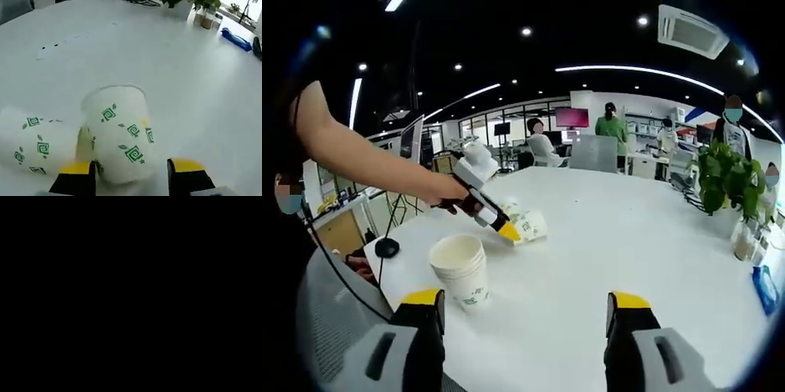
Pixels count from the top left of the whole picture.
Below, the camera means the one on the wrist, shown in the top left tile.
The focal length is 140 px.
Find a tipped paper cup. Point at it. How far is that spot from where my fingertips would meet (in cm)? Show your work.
Where the fingertips would meet: at (127, 149), depth ~ 12.4 cm
Tipped paper cup: at (118, 131), depth ~ 9.4 cm
Forward = object depth - fingertip depth = 9.4 - 12.4 = -3.0 cm
Right of the fingertips ~ -0.6 cm
Down from the fingertips ~ -2.5 cm
Total distance = sqrt(forward**2 + right**2 + down**2) = sqrt((-3.0)**2 + (-0.6)**2 + (-2.5)**2) = 4.0 cm
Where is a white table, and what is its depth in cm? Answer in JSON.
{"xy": [194, 89], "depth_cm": 23.9}
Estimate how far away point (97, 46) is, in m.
0.300
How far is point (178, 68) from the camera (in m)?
0.277
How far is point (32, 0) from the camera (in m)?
1.489
